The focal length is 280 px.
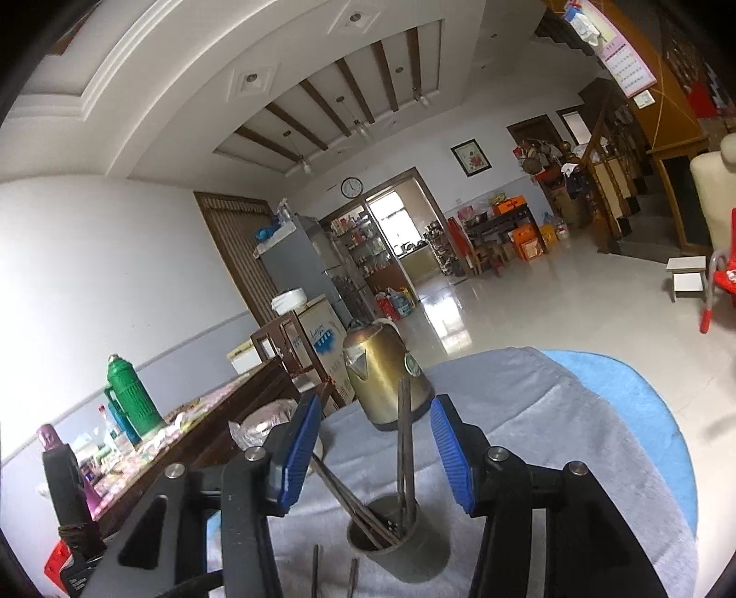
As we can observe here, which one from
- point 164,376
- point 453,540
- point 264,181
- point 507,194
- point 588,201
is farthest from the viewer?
point 507,194

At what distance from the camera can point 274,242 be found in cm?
290.4

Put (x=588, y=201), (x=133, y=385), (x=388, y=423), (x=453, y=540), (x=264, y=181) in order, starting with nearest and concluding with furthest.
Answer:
(x=453, y=540), (x=388, y=423), (x=133, y=385), (x=588, y=201), (x=264, y=181)

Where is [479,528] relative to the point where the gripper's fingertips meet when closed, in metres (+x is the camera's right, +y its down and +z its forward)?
(0.124, 0.201, 0.123)

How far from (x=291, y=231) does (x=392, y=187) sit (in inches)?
85.89

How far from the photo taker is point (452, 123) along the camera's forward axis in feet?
11.815

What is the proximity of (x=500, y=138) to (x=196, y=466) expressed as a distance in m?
5.179

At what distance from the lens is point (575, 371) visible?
385 millimetres

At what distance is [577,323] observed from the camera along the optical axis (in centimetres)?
150.6

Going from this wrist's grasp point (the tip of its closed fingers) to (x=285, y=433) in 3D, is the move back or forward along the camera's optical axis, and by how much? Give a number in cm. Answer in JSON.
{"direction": "back", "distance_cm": 3.9}

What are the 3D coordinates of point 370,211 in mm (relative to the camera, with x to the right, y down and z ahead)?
(-35, -1864, 4401)

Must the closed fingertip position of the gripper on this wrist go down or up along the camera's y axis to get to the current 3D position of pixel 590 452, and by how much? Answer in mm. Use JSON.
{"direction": "down", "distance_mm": 120}

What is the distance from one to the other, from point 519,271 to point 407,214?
2.184 m

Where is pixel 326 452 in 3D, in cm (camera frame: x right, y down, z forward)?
(-10.4, 29.2, 59.7)

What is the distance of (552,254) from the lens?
3079 millimetres

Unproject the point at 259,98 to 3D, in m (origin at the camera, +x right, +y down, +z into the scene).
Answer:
(-0.960, -1.926, 1.684)

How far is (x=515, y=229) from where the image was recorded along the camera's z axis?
3.538 metres

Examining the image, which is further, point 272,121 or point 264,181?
point 264,181

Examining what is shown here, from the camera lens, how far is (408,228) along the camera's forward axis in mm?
4619

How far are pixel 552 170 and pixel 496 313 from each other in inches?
125.16

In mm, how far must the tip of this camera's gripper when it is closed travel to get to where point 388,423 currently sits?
455

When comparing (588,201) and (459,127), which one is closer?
(588,201)

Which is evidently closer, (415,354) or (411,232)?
(415,354)

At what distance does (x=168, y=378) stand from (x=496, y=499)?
1.958 meters

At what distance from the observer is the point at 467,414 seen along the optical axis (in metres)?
0.479

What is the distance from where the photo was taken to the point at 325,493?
45.2cm

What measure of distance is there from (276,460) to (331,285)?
2933 millimetres
